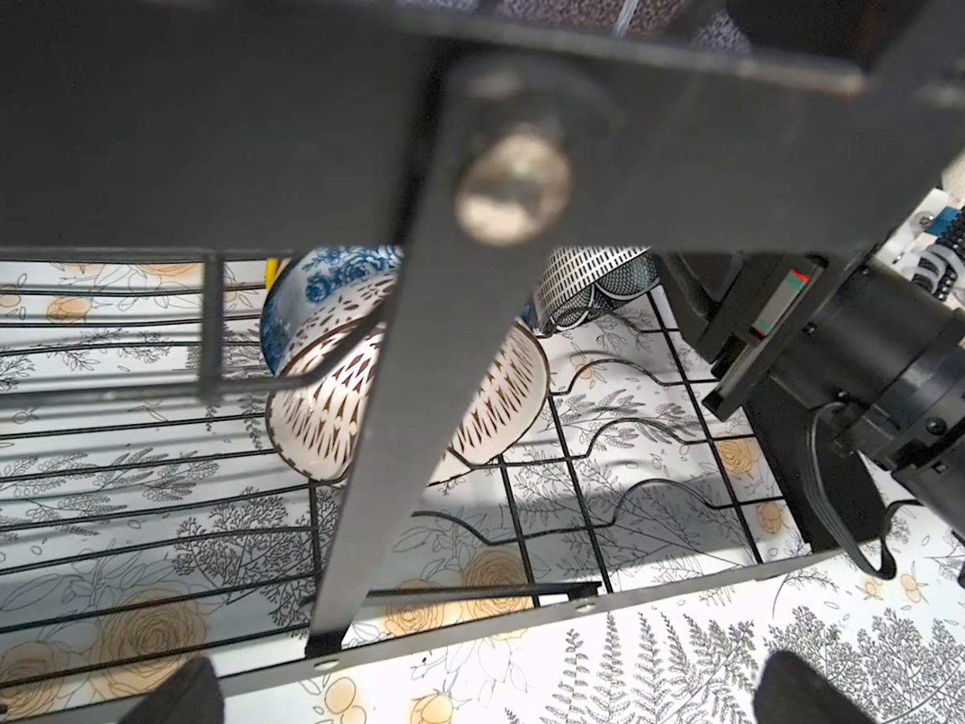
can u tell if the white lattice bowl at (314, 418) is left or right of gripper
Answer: I'm going with left.
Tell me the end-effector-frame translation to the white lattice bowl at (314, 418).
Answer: Go 7.0 cm left, 3.4 cm down and 13.3 cm forward.
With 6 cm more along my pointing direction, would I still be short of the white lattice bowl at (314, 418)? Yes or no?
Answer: yes
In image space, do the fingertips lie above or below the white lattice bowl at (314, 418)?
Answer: In the frame, the fingertips are below the white lattice bowl at (314, 418).
